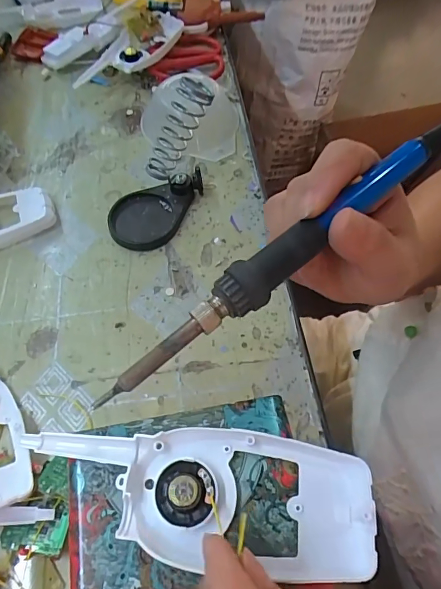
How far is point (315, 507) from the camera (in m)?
0.188
